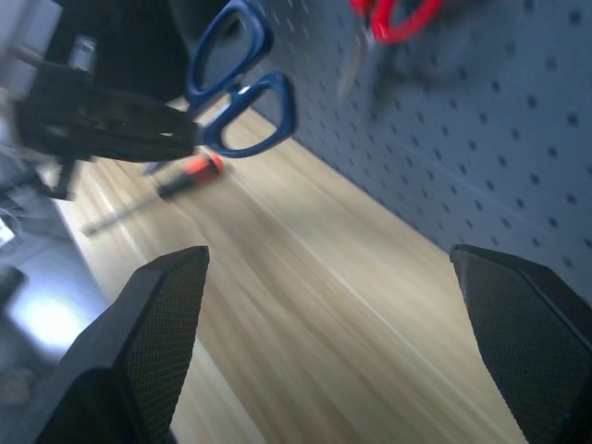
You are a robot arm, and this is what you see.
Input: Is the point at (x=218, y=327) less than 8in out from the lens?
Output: No.
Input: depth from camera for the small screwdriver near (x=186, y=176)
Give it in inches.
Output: Around 17.6in.
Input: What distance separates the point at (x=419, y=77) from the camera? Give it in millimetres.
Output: Close to 265mm.
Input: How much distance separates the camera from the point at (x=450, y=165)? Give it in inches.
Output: It's roughly 11.5in from the lens.
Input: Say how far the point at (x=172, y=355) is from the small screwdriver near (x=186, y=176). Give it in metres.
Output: About 0.393m apart.
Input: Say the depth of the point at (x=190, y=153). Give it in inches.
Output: About 10.5in from the camera.
